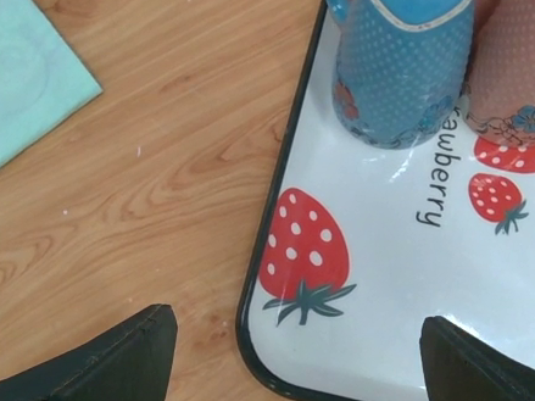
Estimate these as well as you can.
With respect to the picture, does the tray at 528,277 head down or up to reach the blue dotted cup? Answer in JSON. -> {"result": "up"}
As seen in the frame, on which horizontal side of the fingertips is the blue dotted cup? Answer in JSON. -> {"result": "right"}
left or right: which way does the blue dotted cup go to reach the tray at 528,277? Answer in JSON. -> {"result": "right"}
